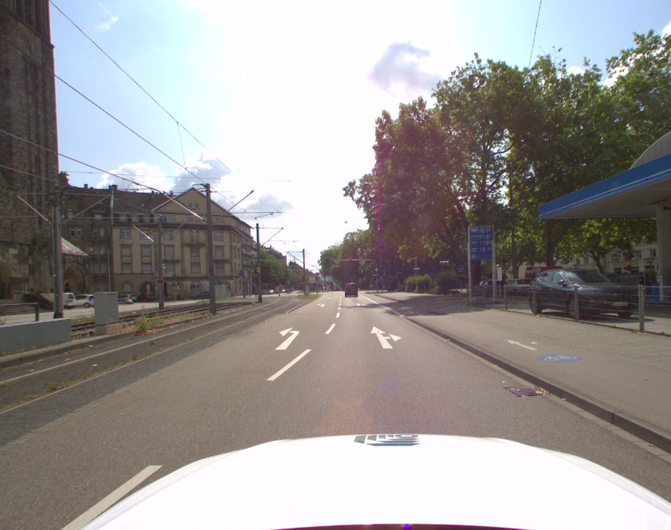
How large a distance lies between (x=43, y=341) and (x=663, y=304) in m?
14.6

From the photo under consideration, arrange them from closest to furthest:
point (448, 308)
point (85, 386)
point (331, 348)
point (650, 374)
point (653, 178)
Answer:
point (650, 374), point (85, 386), point (331, 348), point (653, 178), point (448, 308)

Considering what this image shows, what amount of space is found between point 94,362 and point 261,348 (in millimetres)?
3383

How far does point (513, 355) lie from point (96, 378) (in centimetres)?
750

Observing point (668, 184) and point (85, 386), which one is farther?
point (668, 184)

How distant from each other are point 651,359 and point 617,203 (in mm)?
12631

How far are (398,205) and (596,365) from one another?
32222mm

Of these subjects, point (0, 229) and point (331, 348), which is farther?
point (0, 229)

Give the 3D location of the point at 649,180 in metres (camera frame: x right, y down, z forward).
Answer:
(10.16, -2.70, 11.70)

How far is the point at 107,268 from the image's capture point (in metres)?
84.2

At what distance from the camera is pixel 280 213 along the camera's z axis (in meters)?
24.1

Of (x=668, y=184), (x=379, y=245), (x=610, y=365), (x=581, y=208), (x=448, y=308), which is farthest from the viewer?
(x=379, y=245)

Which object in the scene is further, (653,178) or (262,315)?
(262,315)

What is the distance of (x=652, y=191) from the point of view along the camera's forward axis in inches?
525

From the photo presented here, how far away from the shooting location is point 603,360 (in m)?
6.03

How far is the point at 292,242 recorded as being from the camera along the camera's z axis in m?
38.9

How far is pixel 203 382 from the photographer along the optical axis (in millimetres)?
6432

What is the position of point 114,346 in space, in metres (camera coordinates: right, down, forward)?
(-5.87, 2.21, 11.32)

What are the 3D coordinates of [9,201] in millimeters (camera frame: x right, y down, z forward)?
(-34456, -6557, 47182)

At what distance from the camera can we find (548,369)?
5.87 m

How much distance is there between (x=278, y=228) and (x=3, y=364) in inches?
1215

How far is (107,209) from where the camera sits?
8659 centimetres

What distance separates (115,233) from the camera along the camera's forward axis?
85.2m
